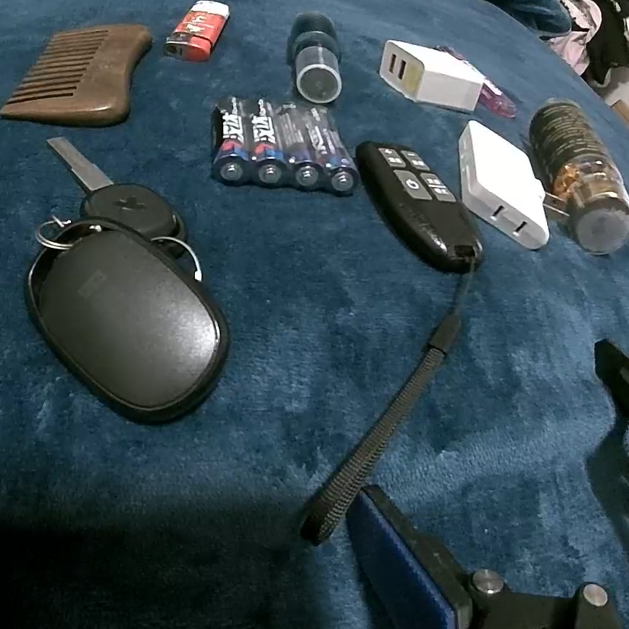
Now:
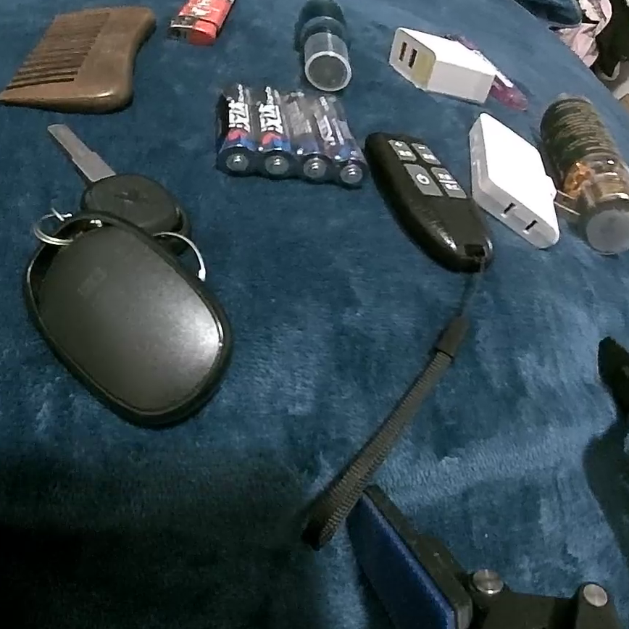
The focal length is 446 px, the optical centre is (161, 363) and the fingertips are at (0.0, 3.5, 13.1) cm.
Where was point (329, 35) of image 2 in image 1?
[320, 49]
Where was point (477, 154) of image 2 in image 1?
[466, 160]
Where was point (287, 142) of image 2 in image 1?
[279, 151]
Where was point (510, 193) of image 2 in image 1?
[499, 196]
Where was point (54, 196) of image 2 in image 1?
[54, 204]
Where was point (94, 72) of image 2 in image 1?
[92, 87]
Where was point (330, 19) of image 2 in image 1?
[321, 33]
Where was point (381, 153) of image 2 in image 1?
[371, 160]
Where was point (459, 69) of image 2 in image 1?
[448, 78]
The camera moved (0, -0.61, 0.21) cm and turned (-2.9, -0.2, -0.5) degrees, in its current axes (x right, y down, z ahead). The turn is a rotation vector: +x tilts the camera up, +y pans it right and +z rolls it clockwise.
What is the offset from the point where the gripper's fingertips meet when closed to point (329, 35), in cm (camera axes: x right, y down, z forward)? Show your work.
Match in image 1: (320, 49)
Lens distortion: too large to triangulate
Estimated depth ≈ 15.8 cm
Right of the camera ≈ 7.9 cm
Down from the camera ≈ -15.5 cm
Offset = (right, down, depth) − fingertips = (7.9, -15.5, 15.8) − (0.0, 3.5, 13.1) = (7.9, -19.0, 2.7) cm
Is that point where the fingertips would close? no
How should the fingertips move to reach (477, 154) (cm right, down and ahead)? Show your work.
Match in image 1: (466, 160)
Lens distortion: too large to triangulate
Estimated depth ≈ 14.3 cm
Right of the camera ≈ 13.8 cm
Down from the camera ≈ -9.1 cm
Offset = (right, down, depth) − fingertips = (13.8, -9.1, 14.3) − (0.0, 3.5, 13.1) = (13.8, -12.6, 1.2) cm
Is that point where the fingertips would close? no
